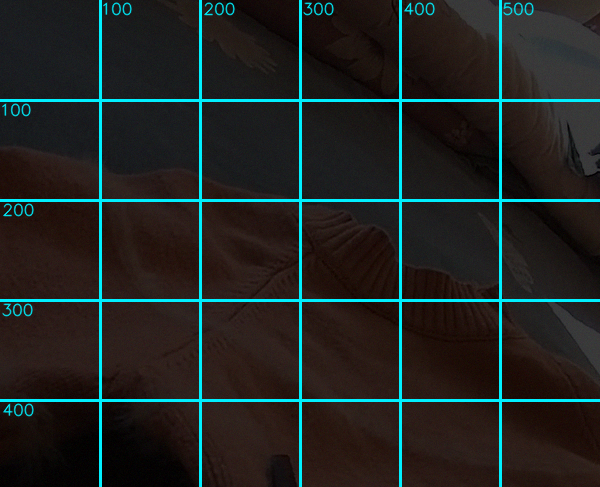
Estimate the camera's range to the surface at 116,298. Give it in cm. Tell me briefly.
Around 23.1 centimetres.

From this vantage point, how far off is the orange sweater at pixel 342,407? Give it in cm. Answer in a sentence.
It's about 27.4 centimetres away.

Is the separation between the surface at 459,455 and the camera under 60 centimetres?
yep

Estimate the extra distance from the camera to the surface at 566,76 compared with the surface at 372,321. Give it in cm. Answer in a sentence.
It's 73.4 centimetres farther away.

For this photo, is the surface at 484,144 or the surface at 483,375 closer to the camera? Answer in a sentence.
That's the surface at 483,375.

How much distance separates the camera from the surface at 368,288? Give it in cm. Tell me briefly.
Depth: 36.8 centimetres.

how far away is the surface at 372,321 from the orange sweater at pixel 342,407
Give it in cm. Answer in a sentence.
It comes to 8.9 centimetres.

